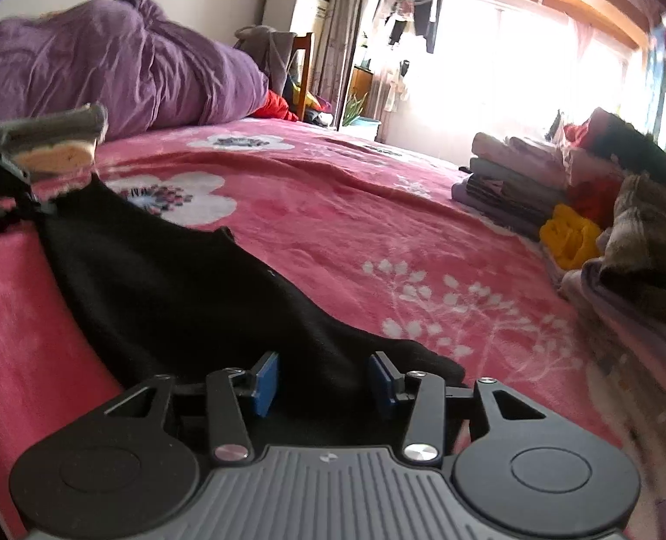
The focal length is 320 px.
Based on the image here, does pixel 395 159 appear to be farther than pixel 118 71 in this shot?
Yes

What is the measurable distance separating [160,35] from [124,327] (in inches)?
38.93

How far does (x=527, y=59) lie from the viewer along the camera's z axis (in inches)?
91.46

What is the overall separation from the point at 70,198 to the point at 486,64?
3.618 m

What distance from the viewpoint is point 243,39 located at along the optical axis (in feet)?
4.281

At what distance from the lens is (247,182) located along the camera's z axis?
1.372 ft

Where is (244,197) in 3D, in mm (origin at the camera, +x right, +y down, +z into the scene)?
(-106, -88, 375)

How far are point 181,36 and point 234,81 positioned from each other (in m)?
0.240

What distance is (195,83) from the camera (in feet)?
2.458

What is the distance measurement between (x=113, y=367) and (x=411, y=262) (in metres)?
0.258

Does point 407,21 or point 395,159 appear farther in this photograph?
point 407,21

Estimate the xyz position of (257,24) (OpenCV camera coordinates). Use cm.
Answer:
(-53.7, -183.0, 183.8)

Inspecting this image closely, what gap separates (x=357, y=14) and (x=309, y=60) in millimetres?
1047

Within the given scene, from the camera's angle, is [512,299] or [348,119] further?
[348,119]

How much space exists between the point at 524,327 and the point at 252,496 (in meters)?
0.269

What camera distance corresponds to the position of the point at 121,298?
0.161m

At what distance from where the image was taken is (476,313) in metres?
0.251

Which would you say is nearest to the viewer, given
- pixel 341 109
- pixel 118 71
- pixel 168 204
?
pixel 168 204

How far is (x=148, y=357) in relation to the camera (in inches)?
5.34

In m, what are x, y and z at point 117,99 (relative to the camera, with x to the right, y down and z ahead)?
(-0.485, -0.396, 0.537)

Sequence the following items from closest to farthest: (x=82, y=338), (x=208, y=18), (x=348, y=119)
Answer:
(x=82, y=338), (x=208, y=18), (x=348, y=119)

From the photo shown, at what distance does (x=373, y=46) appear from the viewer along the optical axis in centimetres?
261.3

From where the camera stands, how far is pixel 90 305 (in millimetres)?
149
